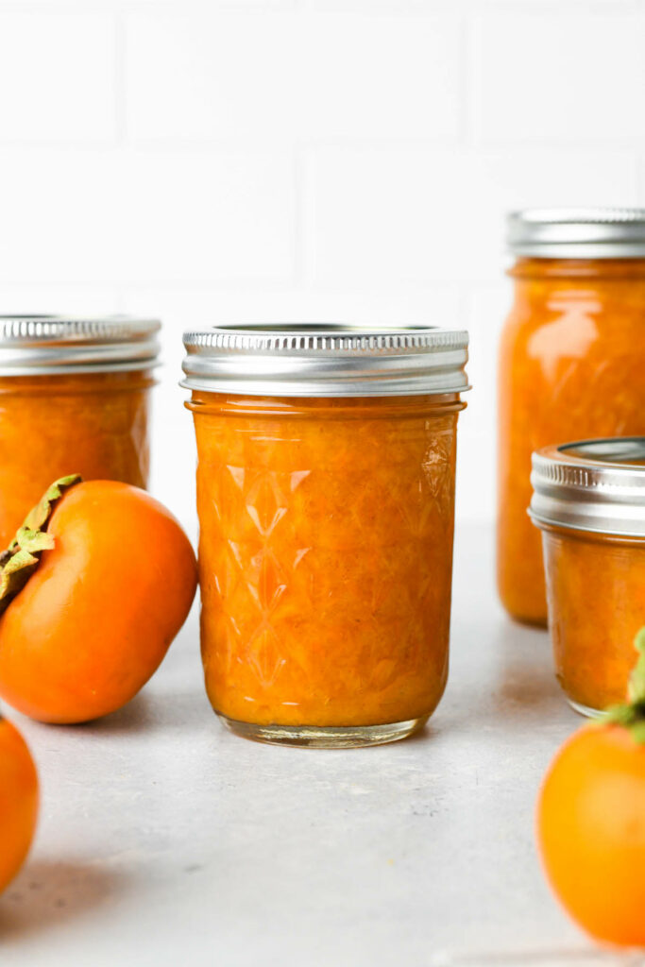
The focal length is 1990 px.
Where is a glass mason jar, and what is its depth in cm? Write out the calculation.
Pixel: (325, 525)
Edges: (325, 328), (325, 746)
Size in pixels = 746 - 328 = 418 px
Physical size ≈ 10.7 cm
Distance = focal length · physical size / size in pixels = 1990 · 10.7 / 418 = 50.9 cm
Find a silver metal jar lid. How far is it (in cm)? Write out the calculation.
Pixel: (325, 360)
Edges: (184, 360), (466, 360)
Size in pixels = 466 - 184 = 282 px
Physical size ≈ 7.1 cm
Distance = focal length · physical size / size in pixels = 1990 · 7.1 / 282 = 50.1 cm
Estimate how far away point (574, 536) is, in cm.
53.7
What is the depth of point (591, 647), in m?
0.533
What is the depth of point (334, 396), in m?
0.498
